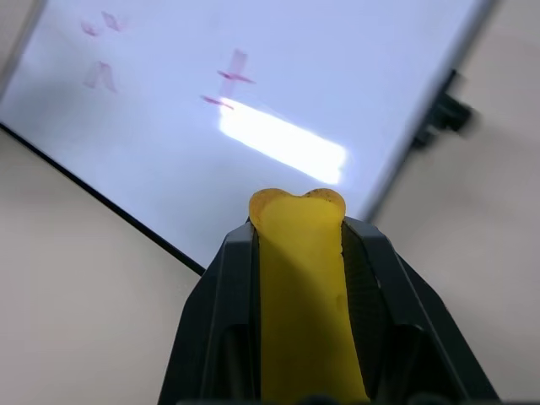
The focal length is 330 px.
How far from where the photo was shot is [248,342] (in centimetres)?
6.2

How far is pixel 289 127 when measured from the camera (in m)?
0.18

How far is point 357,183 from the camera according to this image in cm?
16.1

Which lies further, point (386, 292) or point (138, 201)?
point (138, 201)

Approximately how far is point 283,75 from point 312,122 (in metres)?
0.03

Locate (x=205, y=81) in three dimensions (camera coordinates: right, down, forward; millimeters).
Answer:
(-35, -70, 193)

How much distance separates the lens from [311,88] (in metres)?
0.17

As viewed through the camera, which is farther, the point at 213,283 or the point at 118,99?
the point at 118,99

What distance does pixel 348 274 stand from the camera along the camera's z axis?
3.51 inches

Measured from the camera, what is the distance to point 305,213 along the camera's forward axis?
0.10 metres

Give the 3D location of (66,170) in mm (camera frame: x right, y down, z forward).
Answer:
(-135, -22, 223)

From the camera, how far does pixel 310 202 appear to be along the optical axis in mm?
102

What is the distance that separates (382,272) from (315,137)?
0.11 meters

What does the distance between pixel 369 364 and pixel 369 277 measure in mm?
18

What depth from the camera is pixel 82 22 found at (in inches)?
8.92

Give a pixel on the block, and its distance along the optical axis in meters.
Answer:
[299,296], 0.087 meters
